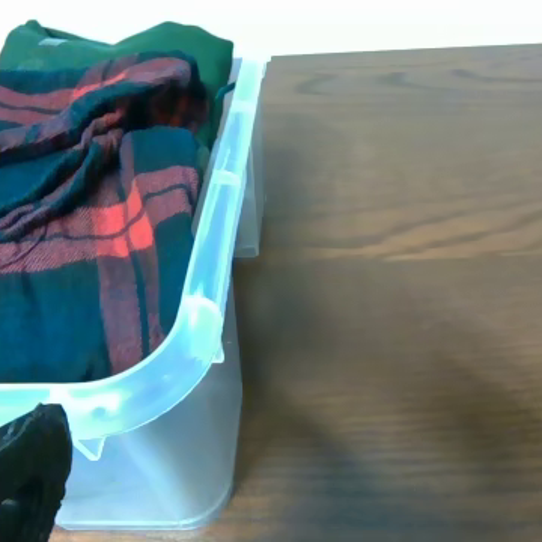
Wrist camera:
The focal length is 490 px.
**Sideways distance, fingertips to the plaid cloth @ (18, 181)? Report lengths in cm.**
Left: 11 cm

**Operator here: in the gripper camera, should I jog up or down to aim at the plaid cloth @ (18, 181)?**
Up

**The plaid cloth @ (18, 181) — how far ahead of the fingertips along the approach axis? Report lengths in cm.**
Roughly 11 cm

